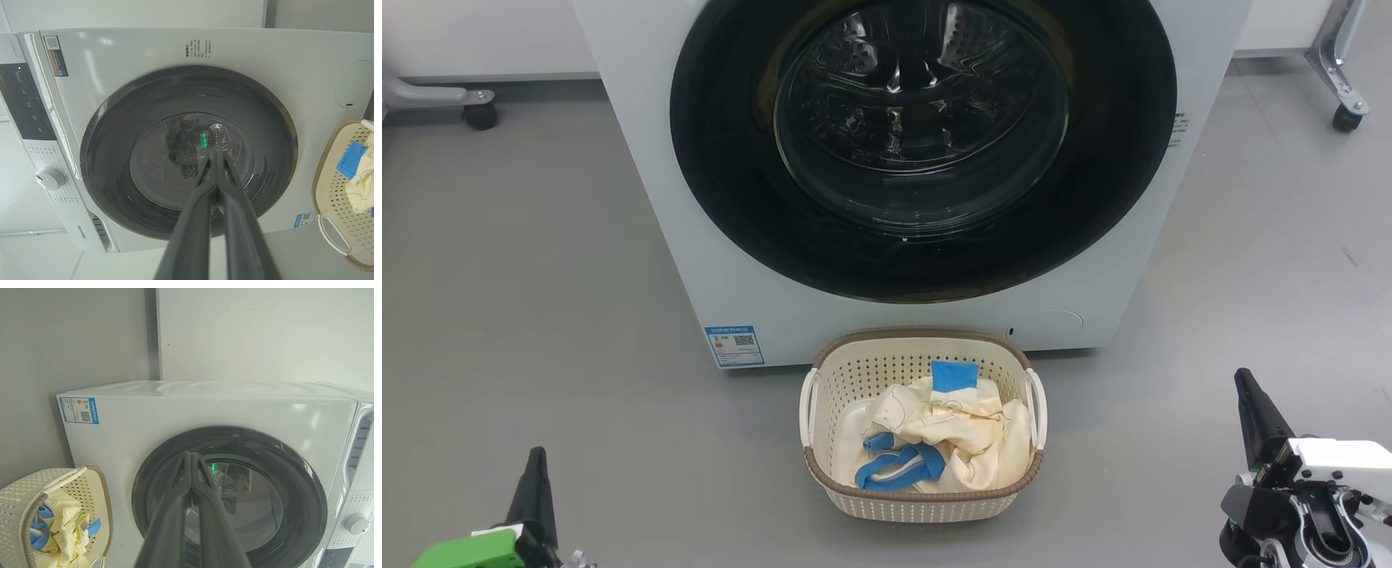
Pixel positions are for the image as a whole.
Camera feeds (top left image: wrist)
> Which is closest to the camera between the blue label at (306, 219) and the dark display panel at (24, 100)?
The dark display panel.
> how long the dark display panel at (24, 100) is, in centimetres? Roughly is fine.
Approximately 13 cm.
